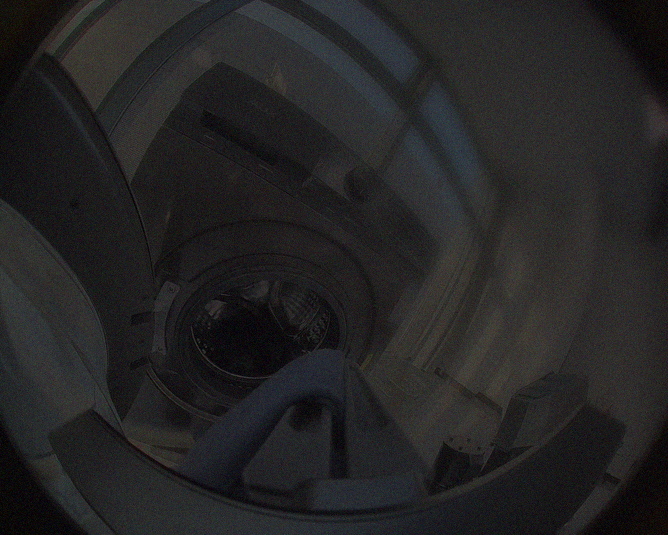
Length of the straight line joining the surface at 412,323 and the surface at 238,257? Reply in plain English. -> The distance is about 85.1 in.
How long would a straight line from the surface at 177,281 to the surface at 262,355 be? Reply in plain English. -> Looks like 13.5 in.
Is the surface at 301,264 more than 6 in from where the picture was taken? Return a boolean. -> True
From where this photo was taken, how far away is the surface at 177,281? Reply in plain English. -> About 8.0 in from the camera.
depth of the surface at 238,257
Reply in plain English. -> Estimated at 9.4 in.
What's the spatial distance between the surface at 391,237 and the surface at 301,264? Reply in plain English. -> I get 6.7 in.
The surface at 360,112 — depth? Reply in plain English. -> It's roughly 39.9 in from the lens.
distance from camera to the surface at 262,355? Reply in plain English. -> Roughly 18.0 in from the viewpoint.
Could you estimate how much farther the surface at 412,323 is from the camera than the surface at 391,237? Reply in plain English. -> By about 65.6 in.
